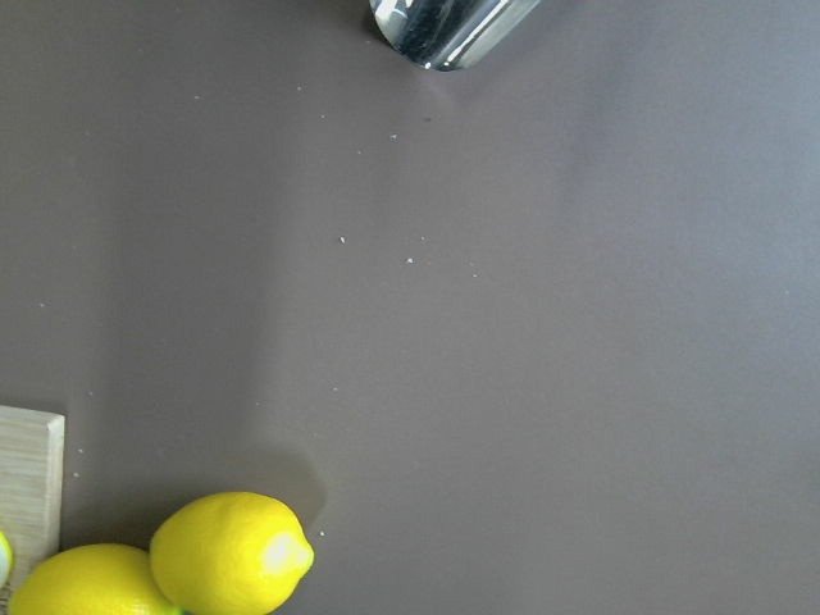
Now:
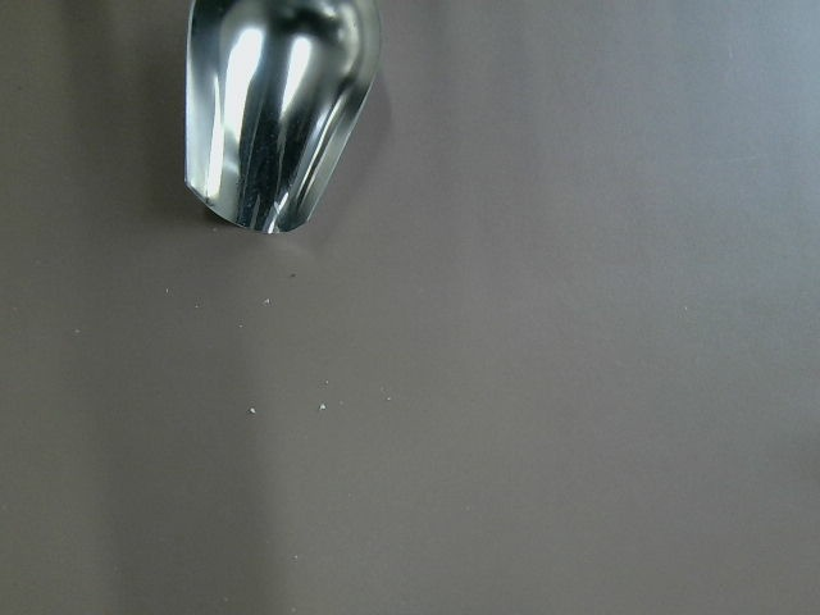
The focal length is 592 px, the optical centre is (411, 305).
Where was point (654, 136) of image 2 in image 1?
out of view
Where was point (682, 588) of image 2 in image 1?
[666, 538]
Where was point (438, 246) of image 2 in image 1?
[580, 143]
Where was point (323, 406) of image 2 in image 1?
[410, 260]
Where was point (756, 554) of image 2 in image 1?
[744, 533]
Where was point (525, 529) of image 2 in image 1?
[551, 439]
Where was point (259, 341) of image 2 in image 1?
[372, 174]
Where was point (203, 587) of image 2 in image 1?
[241, 385]
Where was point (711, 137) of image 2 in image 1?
out of view
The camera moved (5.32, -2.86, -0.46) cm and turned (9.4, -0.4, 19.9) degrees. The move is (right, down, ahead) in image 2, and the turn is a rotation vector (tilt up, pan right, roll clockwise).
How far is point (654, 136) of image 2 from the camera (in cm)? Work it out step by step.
Same point in image 1: out of view, so can't triangulate
Depth: about 35.2 cm
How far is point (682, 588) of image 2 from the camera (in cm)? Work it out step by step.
Same point in image 1: (666, 538)
Lens distortion: small
Without the rotation = (666, 538) rotated by (-9.4, 0.4, -19.9) degrees = (775, 545)
Shift in x = 775 - 682 = 93 px
Pixels from centre = 775 - 411 = 364 px
Depth = (focal length * move right - pixels from centre * move ahead) / shift = (592 * 5.32 - 364 * (-0.46)) / 93 = (3149.44 - (-167.44)) / 93 = 3316.88 / 93 = 35.7 cm
